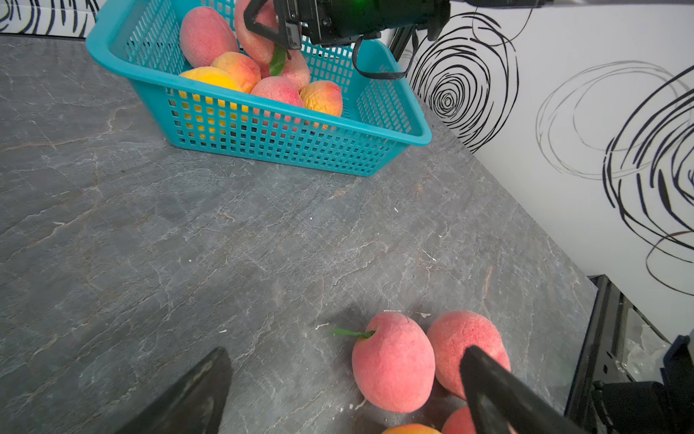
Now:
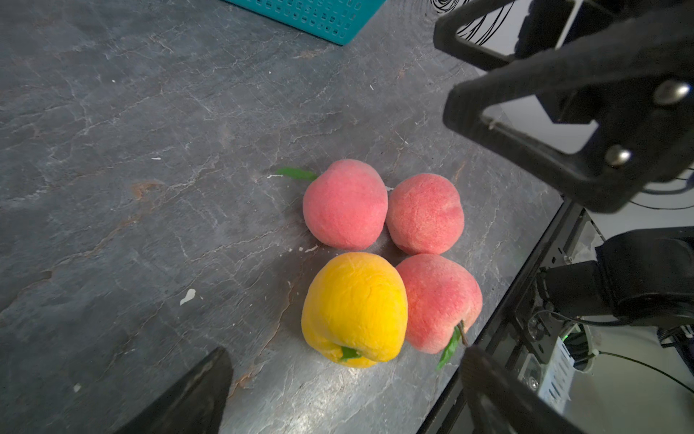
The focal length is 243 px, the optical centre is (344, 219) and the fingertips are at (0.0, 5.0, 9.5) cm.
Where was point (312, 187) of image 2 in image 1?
[362, 351]
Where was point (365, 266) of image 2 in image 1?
out of view
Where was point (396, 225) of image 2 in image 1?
[441, 370]
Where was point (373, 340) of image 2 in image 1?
out of view
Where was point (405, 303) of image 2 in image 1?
out of view
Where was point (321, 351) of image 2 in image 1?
out of view
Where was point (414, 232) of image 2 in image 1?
[461, 382]
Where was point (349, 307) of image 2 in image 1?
out of view
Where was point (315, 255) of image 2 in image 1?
[364, 411]
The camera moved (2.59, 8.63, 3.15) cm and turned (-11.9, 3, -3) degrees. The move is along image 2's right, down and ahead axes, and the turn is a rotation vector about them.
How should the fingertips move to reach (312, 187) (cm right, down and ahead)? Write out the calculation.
In image 1: (362, 351)
Lens distortion: small, but non-square pixels can throw off triangulation
Depth ~ 19.5 cm
Right of the camera ~ -2.6 cm
Down from the camera ~ -2.4 cm
Offset = (right, down, depth) - fingertips = (-2.6, -2.4, 19.5) - (0.0, 5.0, 9.5) = (-2.6, -7.4, 10.0) cm
Would closing now pinch that exact spot? no
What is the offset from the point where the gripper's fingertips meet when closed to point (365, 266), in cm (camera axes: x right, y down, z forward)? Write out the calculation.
In image 1: out of view, so can't triangulate
Depth ~ 16.1 cm
Right of the camera ~ 1.4 cm
Down from the camera ~ 2.9 cm
Offset = (right, down, depth) - fingertips = (1.4, 2.9, 16.1) - (0.0, 5.0, 9.5) = (1.4, -2.1, 6.6) cm
Would closing now pinch that exact spot? no
